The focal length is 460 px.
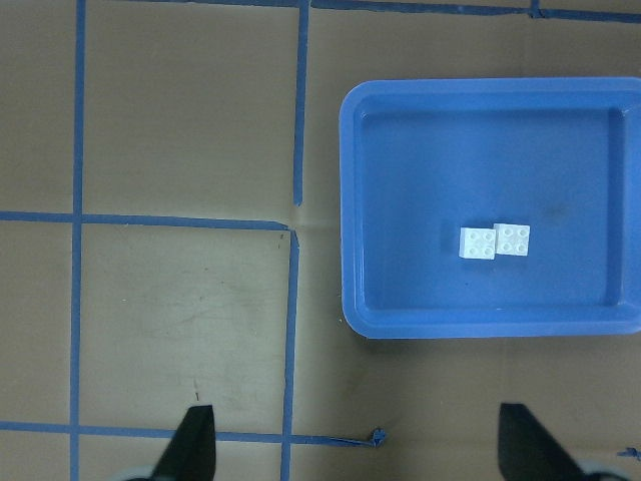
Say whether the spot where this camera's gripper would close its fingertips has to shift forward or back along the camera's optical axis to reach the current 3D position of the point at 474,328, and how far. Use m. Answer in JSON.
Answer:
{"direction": "forward", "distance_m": 0.325}

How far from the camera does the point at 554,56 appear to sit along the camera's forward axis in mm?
498

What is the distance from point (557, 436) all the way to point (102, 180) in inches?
22.93

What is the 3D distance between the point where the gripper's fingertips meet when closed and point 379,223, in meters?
0.358

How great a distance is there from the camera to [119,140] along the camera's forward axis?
1.665ft

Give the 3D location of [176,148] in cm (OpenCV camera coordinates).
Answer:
(-16.2, -10.0, 50.7)

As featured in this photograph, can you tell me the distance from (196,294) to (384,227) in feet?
0.722

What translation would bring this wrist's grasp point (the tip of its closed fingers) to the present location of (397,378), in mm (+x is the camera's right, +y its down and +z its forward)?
(69, 96, 358)

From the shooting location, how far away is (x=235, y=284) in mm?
515

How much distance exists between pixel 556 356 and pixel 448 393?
5.01 inches

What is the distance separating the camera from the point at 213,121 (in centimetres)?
50.5

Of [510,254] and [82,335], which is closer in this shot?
[510,254]

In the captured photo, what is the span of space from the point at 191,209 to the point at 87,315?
0.167m

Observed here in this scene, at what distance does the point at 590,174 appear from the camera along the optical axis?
0.503m

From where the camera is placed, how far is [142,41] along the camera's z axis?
50.1 cm

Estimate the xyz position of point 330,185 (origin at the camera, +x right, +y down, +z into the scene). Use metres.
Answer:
(0.006, -0.059, 0.508)

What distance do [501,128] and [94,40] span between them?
1.480ft

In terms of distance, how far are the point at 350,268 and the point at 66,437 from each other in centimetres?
37.9

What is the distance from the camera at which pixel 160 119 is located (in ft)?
1.659

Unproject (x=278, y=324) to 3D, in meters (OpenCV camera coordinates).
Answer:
(-0.051, 0.094, 0.517)

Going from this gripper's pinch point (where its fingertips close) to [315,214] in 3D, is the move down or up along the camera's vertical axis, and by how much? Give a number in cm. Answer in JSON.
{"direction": "up", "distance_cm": 8.6}

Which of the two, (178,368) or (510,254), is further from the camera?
(178,368)

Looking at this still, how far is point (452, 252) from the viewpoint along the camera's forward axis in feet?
1.671

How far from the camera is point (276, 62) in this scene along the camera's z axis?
501 millimetres
